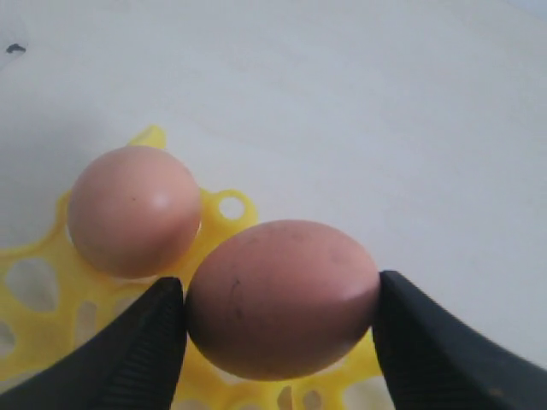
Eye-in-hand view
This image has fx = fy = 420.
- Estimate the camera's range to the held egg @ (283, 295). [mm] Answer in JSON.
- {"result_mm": 100}
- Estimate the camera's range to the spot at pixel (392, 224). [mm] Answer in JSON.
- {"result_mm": 220}
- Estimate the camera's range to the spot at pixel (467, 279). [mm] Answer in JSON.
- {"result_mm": 215}
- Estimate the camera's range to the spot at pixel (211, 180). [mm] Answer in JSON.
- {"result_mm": 208}
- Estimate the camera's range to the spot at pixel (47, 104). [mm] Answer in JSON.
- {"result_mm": 205}
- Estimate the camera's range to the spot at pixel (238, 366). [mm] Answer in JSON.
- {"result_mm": 106}
